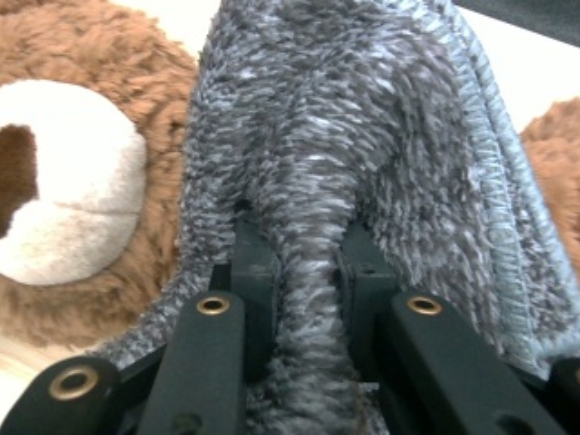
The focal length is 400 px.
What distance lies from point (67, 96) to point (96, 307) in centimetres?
7.4

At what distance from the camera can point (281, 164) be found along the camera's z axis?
88 millimetres

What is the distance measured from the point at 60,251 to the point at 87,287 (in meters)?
0.018

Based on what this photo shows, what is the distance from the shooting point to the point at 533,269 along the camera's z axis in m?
0.096

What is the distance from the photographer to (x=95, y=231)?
12.5 cm

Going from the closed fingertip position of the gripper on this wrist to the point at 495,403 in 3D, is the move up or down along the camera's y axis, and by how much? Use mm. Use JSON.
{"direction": "down", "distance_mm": 17}

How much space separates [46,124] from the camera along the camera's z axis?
0.118 meters

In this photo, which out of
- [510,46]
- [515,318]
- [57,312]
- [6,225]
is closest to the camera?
[515,318]

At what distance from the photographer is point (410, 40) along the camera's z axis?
0.292 feet

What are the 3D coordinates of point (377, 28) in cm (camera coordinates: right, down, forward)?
(2.0, -4.3, 9.0)

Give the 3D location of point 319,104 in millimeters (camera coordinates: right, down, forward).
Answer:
(7, -25, 89)

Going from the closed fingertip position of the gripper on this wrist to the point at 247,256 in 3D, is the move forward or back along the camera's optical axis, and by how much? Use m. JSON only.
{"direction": "back", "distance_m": 0.031}

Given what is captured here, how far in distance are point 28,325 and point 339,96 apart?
13.4 centimetres

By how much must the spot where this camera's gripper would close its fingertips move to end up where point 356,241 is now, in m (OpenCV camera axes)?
(0.014, -0.001, -0.025)

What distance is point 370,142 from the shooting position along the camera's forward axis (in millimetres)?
91

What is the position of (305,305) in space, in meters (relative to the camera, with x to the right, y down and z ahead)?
(0.003, 0.018, 0.081)

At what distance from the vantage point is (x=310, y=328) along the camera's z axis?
79 millimetres

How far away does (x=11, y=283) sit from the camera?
0.128m

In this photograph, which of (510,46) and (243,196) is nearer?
(243,196)

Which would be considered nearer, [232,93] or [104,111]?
[232,93]

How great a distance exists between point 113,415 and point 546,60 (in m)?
0.390

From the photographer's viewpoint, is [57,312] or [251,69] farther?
[57,312]

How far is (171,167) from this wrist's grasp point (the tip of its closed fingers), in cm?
5.8

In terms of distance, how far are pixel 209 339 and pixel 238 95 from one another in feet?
0.188

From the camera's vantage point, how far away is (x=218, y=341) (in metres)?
0.062

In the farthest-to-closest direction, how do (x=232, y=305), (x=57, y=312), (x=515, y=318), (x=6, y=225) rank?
(x=57, y=312) → (x=6, y=225) → (x=515, y=318) → (x=232, y=305)

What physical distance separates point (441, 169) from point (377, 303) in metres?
0.035
